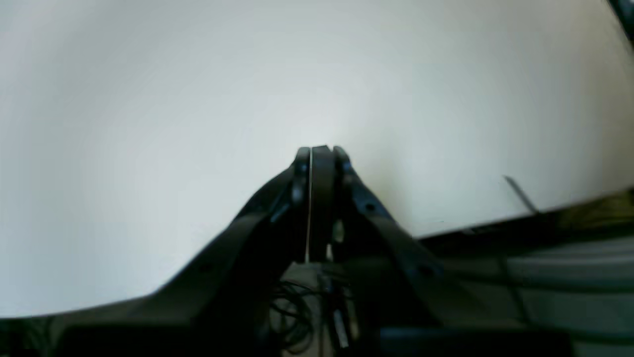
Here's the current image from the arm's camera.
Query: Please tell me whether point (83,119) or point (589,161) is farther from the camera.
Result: point (589,161)
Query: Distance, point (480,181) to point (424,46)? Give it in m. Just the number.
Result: 0.123
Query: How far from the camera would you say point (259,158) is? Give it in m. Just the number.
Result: 0.191
